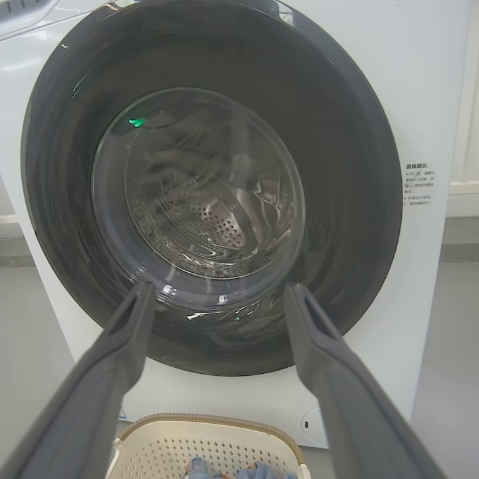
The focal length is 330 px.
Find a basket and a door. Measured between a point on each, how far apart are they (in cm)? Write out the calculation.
Basket: at (157, 446), depth ≈ 55.1 cm
Door: at (350, 200), depth ≈ 33.6 cm
Offset across the image ≈ 43.9 cm
Depth offset = 55.1 - 33.6 = 21.5 cm
Total distance = sqrt(offset across the image^2 + depth offset^2) = sqrt(43.9^2 + 21.5^2) = 48.9 cm
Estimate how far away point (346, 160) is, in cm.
31.8
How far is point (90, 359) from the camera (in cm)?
7.7
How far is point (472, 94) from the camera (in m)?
1.024
